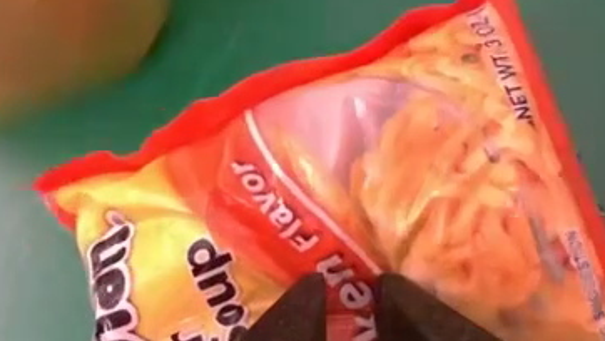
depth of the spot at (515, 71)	4.7 in
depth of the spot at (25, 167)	6.5 in
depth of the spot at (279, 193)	4.8 in
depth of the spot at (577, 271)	4.2 in
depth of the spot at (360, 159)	4.7 in
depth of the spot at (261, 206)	4.7 in
